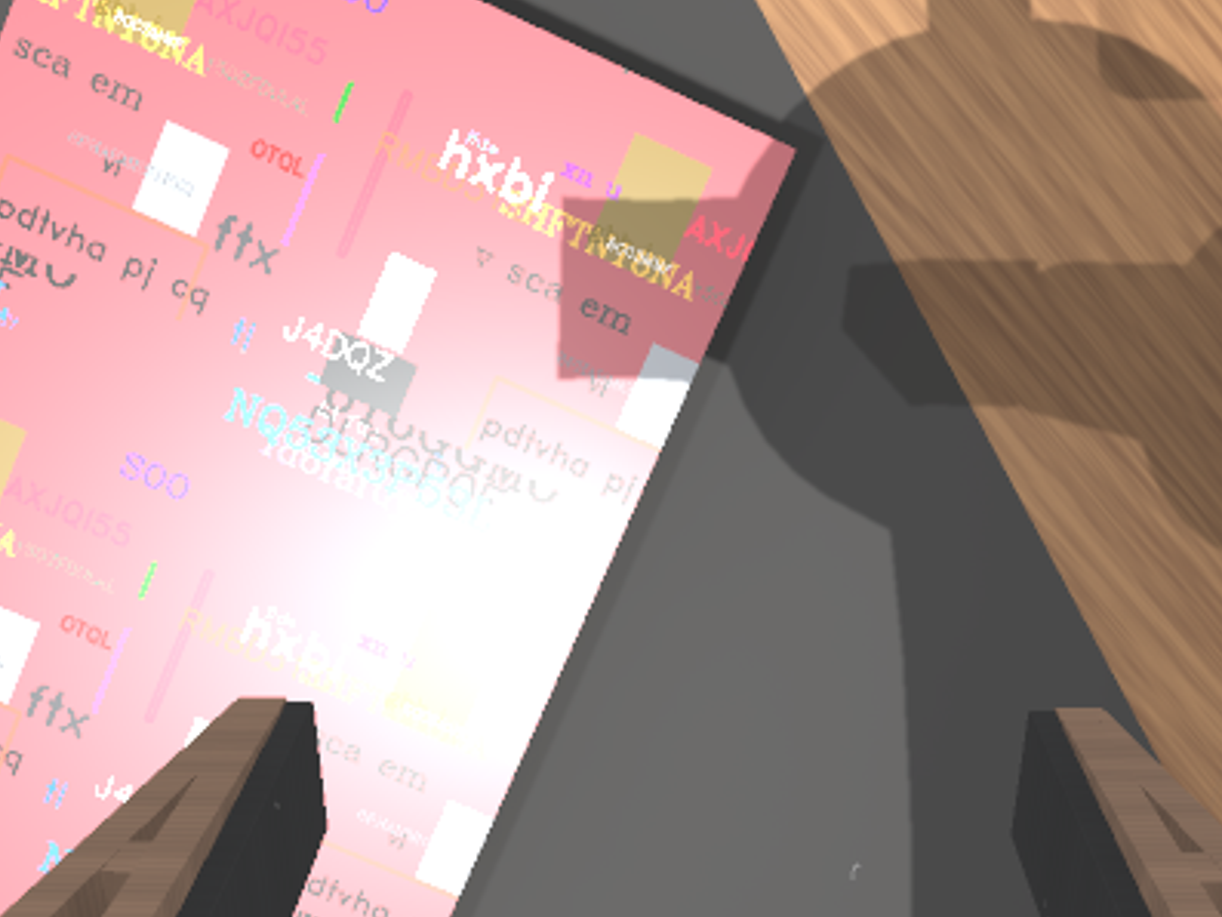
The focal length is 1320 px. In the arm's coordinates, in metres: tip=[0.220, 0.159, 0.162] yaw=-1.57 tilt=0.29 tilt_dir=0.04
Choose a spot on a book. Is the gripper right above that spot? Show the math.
Book: pixel (244, 426)
Going straight down, the gripper lands at: (684, 492)
Error right in the picture ≈ -0.087 m
Error up in the picture ≈ 0.013 m
Picture right, in the arm's axes = (cos(yaw), sin(yaw)) = (cos(-1.57), sin(-1.57)) = (0.001, -1.000)
Picture up, in the arm's axes = (-sin(yaw), cos(yaw)) = (1.000, 0.001)
Move = error right * picture right + error up * picture up = -0.087 * (0.001, -1.000) + 0.013 * (1.000, 0.001) = (0.013, 0.087) m
Target = tip + move = (0.220, 0.159) + (0.013, 0.087) = (0.233, 0.246) m
Distance to move = sqrt(0.013^2 + 0.087^2) = 0.088 m
Lined up (within 0.02 m)? 0.088 >= 0.02, so no
